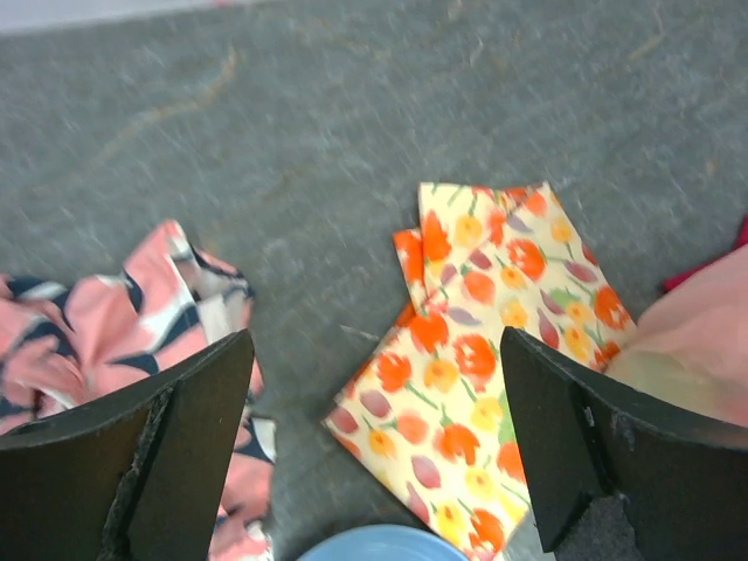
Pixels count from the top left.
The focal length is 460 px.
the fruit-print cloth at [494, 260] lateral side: right
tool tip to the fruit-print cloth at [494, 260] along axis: 20 cm
